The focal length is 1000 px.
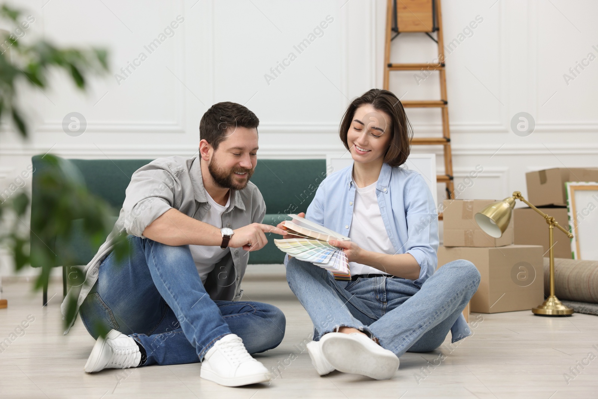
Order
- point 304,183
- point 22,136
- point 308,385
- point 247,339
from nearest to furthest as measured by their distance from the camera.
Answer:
point 22,136
point 308,385
point 247,339
point 304,183

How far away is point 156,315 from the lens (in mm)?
3264

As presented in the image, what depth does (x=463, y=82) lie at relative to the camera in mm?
8086

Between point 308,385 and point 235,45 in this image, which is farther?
point 235,45

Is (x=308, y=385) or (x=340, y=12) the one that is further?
(x=340, y=12)

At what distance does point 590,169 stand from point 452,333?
3753 millimetres

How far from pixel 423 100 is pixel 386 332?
5.31m

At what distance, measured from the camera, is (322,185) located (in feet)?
11.9

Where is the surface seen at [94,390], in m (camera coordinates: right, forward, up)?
(-0.52, 2.57, -0.49)

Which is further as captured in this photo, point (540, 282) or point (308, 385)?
point (540, 282)

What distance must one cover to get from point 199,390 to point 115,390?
0.71 feet

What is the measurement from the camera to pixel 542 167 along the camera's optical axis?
8086mm

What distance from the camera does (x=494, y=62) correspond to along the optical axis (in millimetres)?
8102

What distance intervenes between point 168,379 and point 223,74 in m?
5.24

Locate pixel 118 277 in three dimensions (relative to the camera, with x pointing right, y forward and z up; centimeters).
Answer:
(-54, 302, -23)

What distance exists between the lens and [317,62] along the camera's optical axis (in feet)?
25.9

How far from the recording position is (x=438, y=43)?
7.90 meters

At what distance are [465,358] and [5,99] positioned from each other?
8.50 ft

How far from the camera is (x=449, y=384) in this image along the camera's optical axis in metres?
2.67

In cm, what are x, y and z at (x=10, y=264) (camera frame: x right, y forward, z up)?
(-25, 87, -6)

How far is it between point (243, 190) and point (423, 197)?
62 centimetres

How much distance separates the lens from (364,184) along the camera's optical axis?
11.6 ft

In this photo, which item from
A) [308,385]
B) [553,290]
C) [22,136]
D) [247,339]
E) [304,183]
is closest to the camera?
[22,136]
